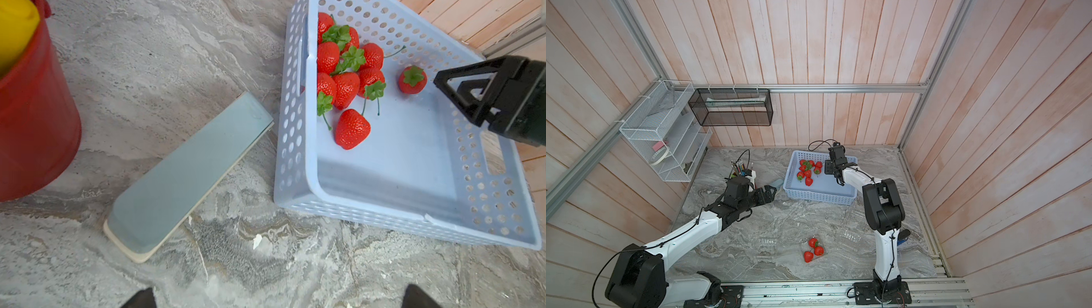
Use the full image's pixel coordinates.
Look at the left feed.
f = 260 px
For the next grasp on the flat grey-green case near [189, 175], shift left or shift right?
left

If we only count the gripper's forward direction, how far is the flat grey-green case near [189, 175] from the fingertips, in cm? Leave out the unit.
7.9

